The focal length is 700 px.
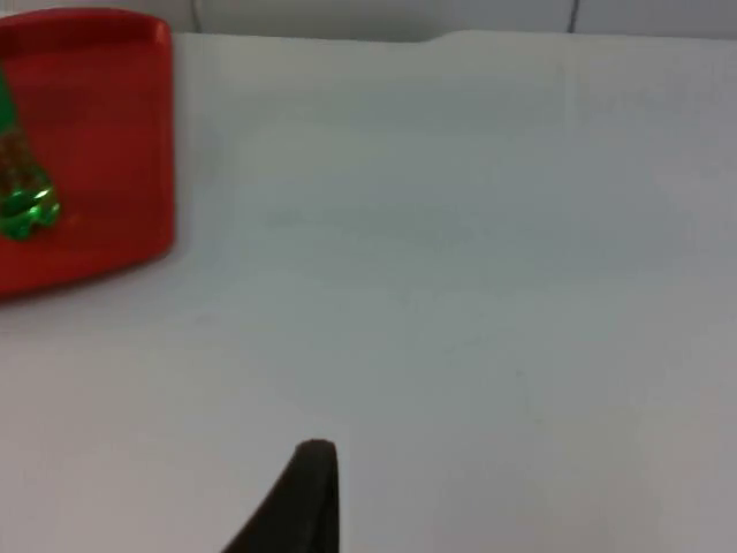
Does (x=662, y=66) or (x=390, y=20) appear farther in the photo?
(x=390, y=20)

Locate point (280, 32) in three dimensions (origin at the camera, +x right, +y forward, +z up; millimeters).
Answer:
(-92, 748, 280)

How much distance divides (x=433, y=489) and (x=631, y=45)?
19.45 inches

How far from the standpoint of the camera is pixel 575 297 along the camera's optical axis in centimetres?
48.4

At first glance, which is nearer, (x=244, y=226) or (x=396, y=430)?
(x=396, y=430)

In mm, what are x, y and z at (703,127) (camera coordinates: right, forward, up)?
(281, 593, 142)

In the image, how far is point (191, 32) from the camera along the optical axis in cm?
76.6

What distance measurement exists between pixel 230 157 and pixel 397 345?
0.805ft

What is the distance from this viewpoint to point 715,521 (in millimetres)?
381

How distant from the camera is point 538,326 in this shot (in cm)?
47.0

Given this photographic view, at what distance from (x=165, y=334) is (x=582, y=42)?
1.590 feet

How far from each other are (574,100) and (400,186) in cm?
18.7

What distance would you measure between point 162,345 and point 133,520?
122 mm

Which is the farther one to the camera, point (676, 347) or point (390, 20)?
point (390, 20)

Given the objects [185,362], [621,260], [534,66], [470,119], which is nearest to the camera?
[185,362]

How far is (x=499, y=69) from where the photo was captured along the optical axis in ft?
2.176

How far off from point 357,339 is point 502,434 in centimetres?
11.4

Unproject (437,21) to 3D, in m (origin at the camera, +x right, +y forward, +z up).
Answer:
(0.070, 0.711, 0.277)

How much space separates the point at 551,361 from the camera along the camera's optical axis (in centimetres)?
45.1

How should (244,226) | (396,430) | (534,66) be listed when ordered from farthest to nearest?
1. (534,66)
2. (244,226)
3. (396,430)

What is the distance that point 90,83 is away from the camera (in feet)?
2.238

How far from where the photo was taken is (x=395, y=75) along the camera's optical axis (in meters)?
0.667

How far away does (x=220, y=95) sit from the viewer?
2.166 ft
